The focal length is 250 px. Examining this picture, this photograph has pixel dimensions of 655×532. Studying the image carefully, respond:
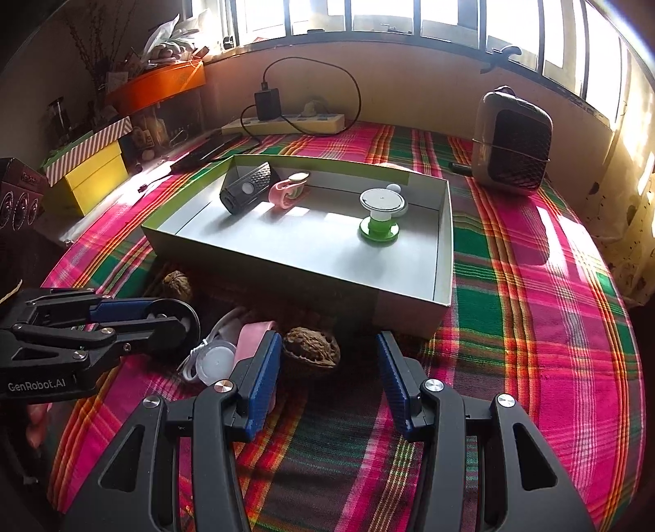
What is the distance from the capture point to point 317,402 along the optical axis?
11.9 cm

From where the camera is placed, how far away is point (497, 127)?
205mm

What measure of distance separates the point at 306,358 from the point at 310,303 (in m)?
0.048

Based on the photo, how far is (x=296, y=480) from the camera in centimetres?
9.0

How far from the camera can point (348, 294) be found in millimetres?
135

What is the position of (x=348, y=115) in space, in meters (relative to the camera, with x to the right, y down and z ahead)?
(0.050, -0.355, 0.478)

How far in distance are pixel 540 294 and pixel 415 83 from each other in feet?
1.531

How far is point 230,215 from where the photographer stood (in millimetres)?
234

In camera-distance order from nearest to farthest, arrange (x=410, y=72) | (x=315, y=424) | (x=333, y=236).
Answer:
(x=315, y=424) → (x=333, y=236) → (x=410, y=72)

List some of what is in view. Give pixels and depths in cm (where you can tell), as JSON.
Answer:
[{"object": "pink holder", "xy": [284, 192], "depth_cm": 22.1}, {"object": "mesh-fronted heater", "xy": [511, 143]}, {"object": "small black speaker", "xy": [245, 192], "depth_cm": 22.8}]

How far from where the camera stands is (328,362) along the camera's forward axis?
0.113m

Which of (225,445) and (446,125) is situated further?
(446,125)

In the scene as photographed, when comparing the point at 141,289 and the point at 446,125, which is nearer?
the point at 141,289

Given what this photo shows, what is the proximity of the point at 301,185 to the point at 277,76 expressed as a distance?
437 mm

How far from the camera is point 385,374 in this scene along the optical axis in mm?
98

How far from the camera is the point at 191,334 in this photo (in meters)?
0.131

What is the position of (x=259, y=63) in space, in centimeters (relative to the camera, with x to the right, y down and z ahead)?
(-15.5, -49.8, 42.3)

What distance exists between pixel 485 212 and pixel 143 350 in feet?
1.048
